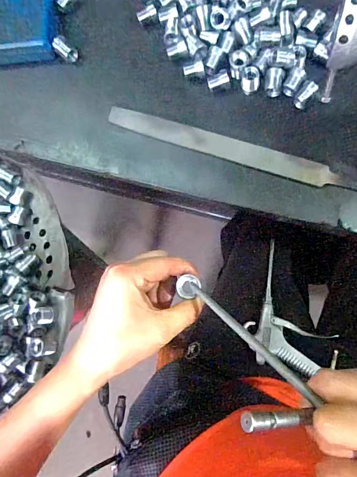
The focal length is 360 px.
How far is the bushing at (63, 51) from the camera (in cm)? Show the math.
Edge pixels: (53, 39), (76, 62)
Real span ≈ 3.9 cm
Span in the image = sqrt((76 - 53)^2 + (62 - 39)^2) = 33 px
Depth = focal length * real span / span in the image = 360 * 3.9 / 33 = 42.5 cm
